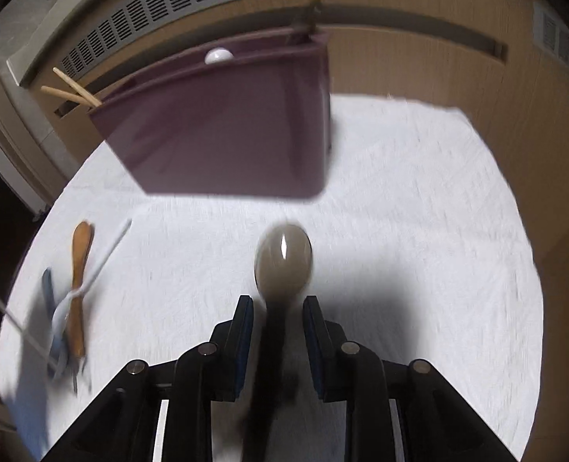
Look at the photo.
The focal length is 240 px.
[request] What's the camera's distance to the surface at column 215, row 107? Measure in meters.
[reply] 0.111
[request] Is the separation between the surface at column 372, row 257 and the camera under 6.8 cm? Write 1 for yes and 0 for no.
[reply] 0
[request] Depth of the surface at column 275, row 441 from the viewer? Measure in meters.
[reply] 0.085
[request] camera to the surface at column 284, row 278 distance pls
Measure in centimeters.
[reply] 13.1
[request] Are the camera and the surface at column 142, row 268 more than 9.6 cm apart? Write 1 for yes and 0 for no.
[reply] 1
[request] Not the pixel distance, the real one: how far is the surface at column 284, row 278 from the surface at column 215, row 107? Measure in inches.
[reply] 4.0
